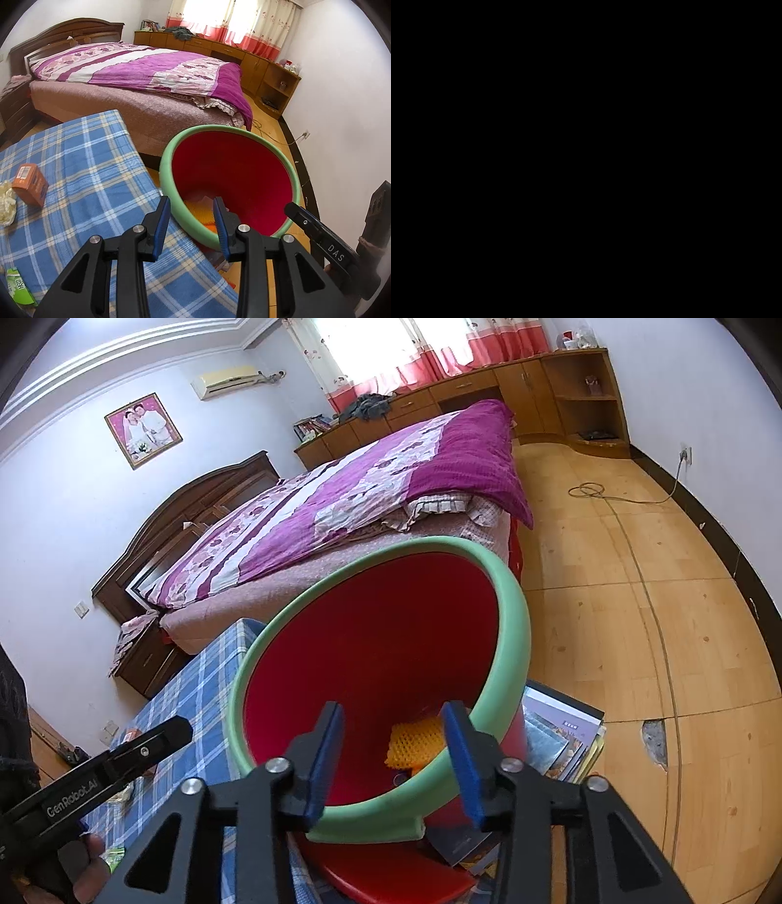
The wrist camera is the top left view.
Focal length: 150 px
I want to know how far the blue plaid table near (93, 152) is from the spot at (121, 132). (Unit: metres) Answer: Around 0.075 m
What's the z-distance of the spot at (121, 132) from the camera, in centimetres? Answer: Around 27.5 cm
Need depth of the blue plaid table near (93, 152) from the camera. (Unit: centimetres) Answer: Around 22.4 cm
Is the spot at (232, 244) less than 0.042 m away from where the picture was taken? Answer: No
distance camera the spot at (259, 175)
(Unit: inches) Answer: Around 12.9 in
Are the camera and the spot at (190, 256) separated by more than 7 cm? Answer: Yes
